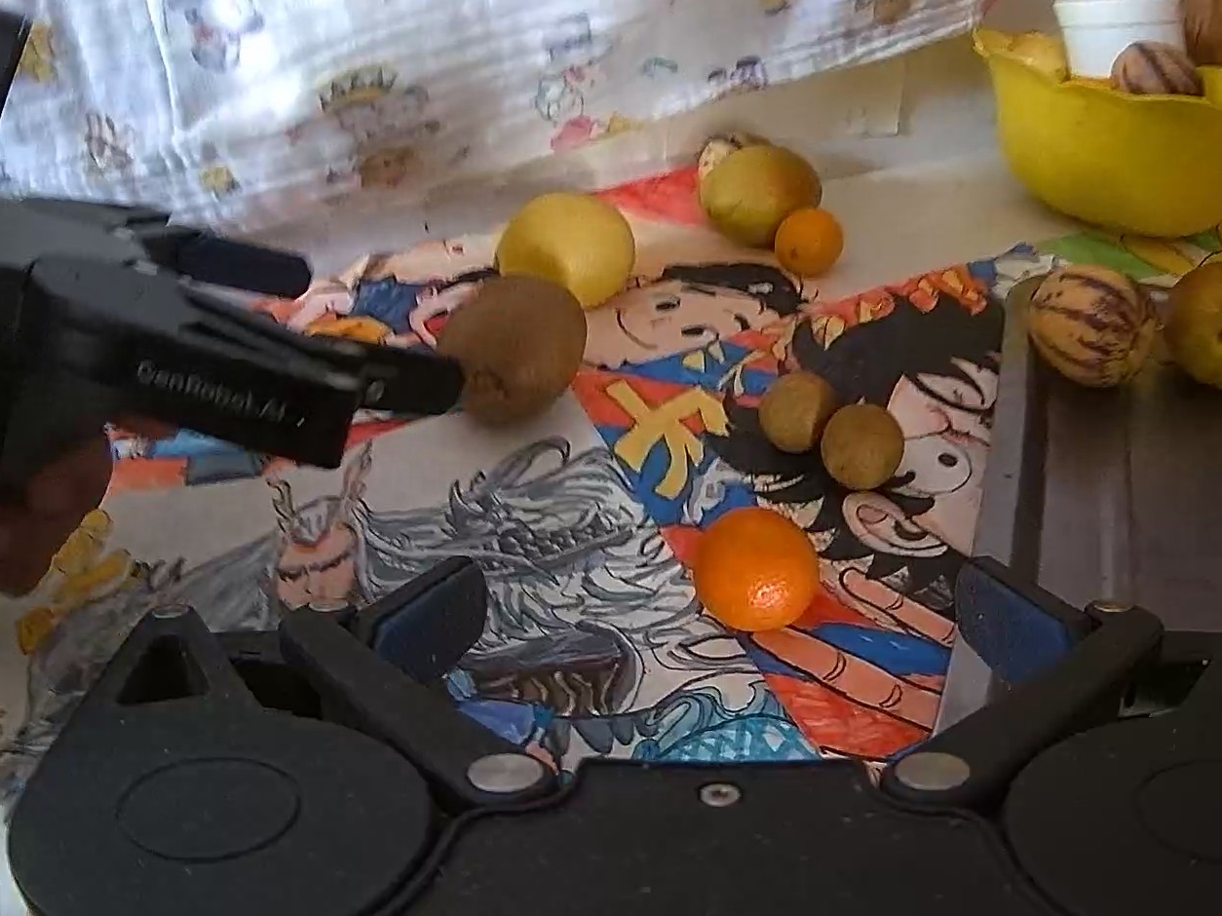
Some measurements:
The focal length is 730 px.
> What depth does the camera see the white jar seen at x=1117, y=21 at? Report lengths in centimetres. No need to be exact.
33 centimetres or so.
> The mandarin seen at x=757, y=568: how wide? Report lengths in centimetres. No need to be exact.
About 3 centimetres, judging by the image.
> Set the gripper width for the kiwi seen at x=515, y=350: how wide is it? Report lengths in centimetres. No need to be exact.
About 5 centimetres.
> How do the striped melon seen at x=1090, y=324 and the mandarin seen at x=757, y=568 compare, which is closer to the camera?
The nearer one is the mandarin.
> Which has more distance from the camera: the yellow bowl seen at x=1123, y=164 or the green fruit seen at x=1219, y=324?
The yellow bowl is the farther one.
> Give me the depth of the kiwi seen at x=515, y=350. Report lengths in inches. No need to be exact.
Around 9 inches.
